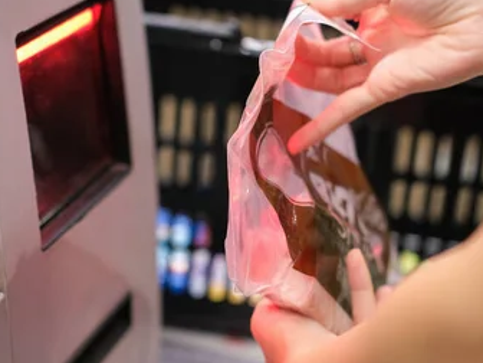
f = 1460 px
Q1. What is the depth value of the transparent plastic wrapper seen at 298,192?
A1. 944 mm.

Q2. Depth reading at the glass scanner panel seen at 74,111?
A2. 966 mm.

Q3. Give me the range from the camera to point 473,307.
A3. 688 mm.

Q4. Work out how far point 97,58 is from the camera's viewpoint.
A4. 990 mm.

